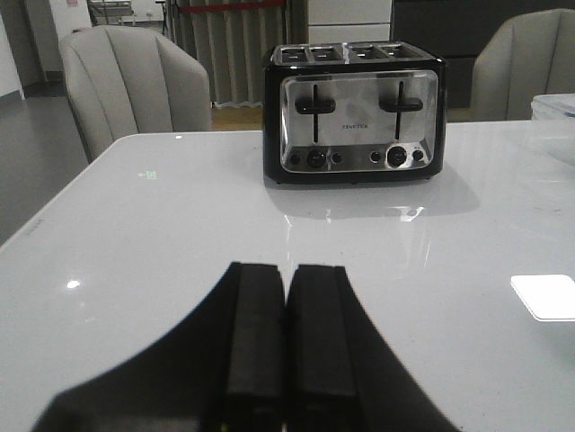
- estimated depth of the spot at (538, 113): 76.2 centimeters
- true distance the spot at (548, 318) to the spot at (538, 113): 49.2 centimeters
- the spot at (478, 366) vs the spot at (530, 16) nearer: the spot at (478, 366)
- the spot at (561, 199) depth from viewpoint: 59.1 centimeters
